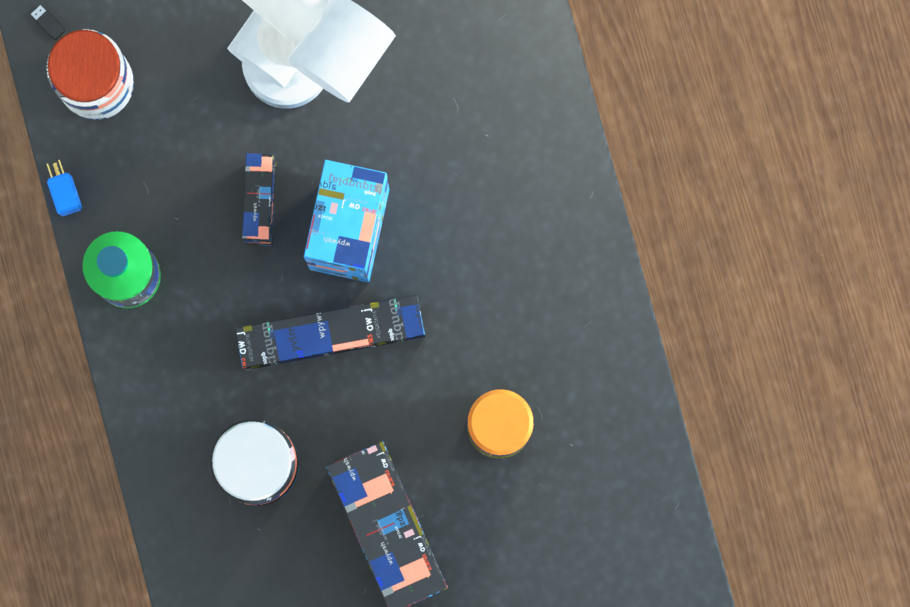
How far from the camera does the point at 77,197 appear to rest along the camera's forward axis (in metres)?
3.532

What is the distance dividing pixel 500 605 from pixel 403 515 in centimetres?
16.4

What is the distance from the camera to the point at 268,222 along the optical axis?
3.480m

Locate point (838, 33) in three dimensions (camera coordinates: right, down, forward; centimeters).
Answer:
(47.2, -33.2, 419.3)

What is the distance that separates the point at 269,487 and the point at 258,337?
17.0 centimetres

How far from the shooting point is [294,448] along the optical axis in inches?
137.12

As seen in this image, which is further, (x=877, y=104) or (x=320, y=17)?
(x=877, y=104)

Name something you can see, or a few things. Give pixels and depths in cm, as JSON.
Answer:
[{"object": "jar", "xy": [254, 462], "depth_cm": 342.9}, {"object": "charger", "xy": [63, 191], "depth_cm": 352.5}]

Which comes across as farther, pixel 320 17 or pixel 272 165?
pixel 272 165

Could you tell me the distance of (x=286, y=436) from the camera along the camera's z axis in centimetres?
345.0

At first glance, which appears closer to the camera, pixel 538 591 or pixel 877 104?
pixel 538 591

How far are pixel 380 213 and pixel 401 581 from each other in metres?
0.375

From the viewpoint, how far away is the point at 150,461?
3534 mm

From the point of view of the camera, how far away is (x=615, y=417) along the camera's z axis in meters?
3.538

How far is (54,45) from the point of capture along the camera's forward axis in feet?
11.289

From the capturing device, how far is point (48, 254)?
417.1 cm

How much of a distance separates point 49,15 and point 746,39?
1004 millimetres

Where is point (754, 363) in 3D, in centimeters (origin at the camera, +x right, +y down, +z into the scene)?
(36.6, 7.3, 416.1)
